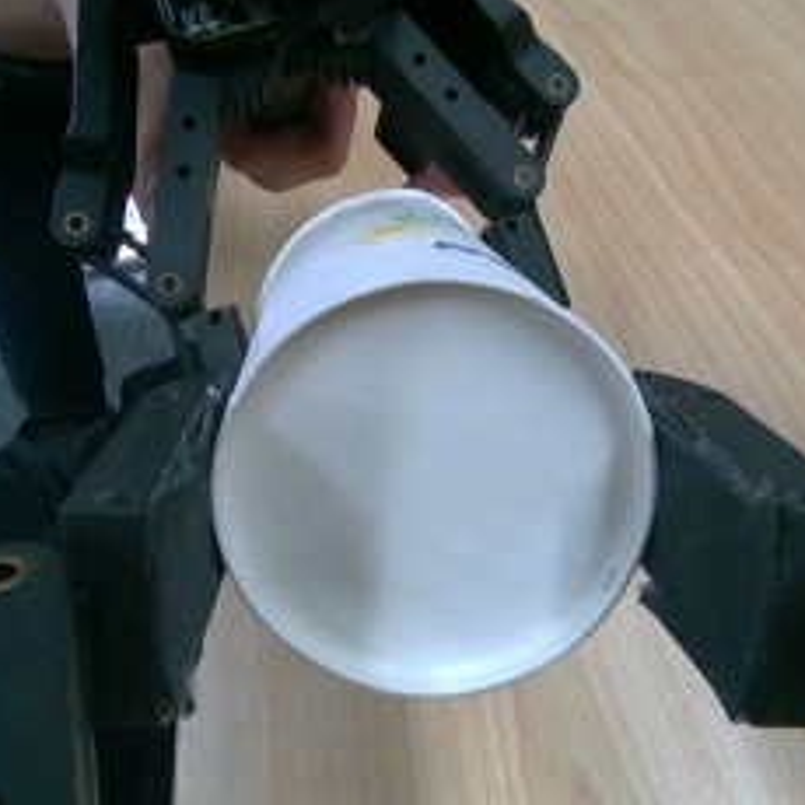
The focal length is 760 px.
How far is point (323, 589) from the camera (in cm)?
8.9
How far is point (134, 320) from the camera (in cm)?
128.5
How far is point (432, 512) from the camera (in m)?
0.087
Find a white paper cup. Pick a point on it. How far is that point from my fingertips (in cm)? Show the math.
Where the fingertips would meet: pixel (419, 428), depth ≈ 11.2 cm
White paper cup: pixel (435, 474), depth ≈ 8.6 cm
Ahead = object depth − fingertip depth = 8.6 − 11.2 = -2.6 cm
Right of the fingertips ≈ 0.0 cm
Down from the fingertips ≈ 0.4 cm
Distance = √(ahead² + right² + down²) = √((-2.6)² + 0.0² + 0.4²) = 2.6 cm
